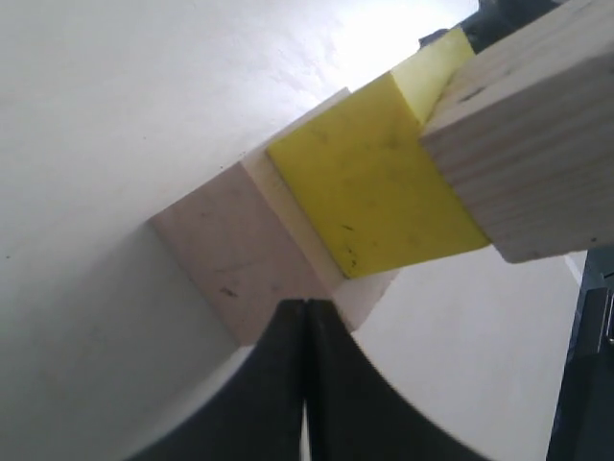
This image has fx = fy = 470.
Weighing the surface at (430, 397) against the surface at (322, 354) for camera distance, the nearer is the surface at (322, 354).
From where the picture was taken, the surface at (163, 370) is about 21 centimeters away.
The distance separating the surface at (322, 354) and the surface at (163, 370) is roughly 14 centimeters.
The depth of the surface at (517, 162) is 13 centimeters.
